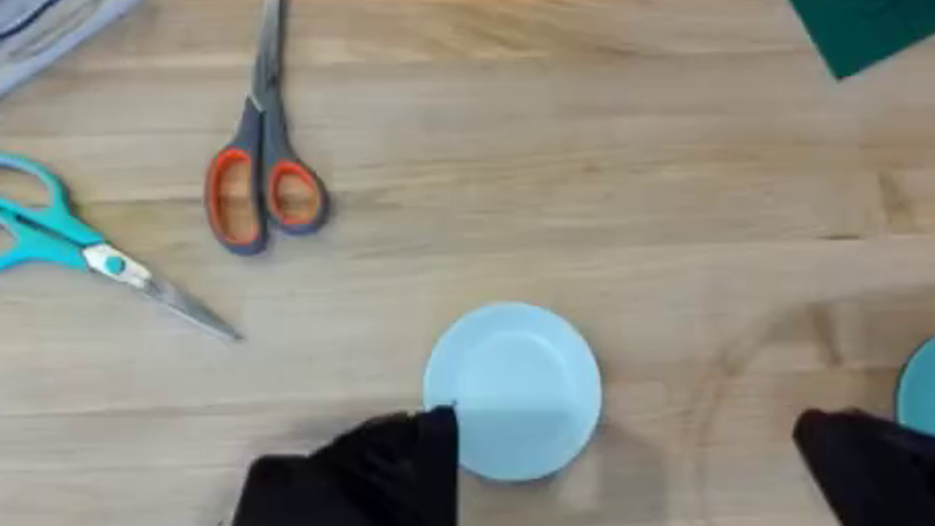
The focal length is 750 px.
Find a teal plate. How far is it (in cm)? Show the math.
Location: (512, 364)
Endpoints: (469, 315), (562, 465)
Span in pixels = √((562 - 469)² + (465 - 315)²) = 176 px
True span ≈ 11.4 cm
Distance from the camera = focal length · true span / span in pixels = 750 · 11.4 / 176 = 48.6 cm
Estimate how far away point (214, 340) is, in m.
0.48
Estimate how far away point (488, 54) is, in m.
0.52
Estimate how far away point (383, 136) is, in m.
0.51
